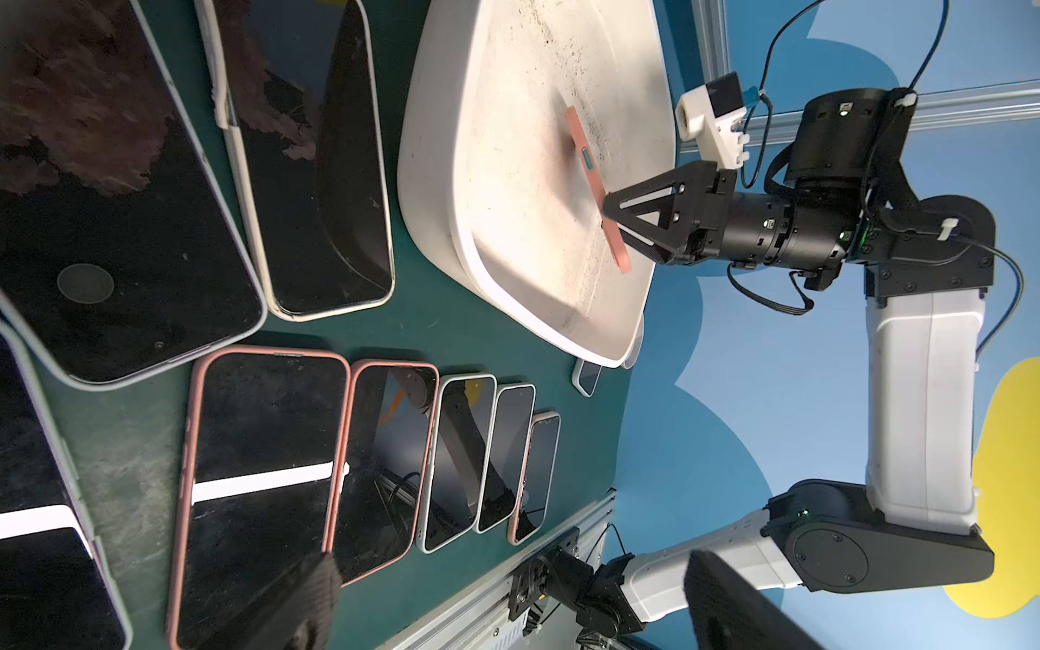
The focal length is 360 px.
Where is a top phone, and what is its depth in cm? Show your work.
Pixel: (287, 50)
Edges: (233, 164), (379, 134)
Apparent size = √((379 - 233)² + (164 - 134)²) = 149 px
Physical size ≈ 7.5 cm
Depth = focal length × physical size / apparent size = 360 × 7.5 / 149 = 18.1 cm
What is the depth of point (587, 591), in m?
0.491
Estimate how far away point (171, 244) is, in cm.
14.9
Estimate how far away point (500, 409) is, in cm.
36.7
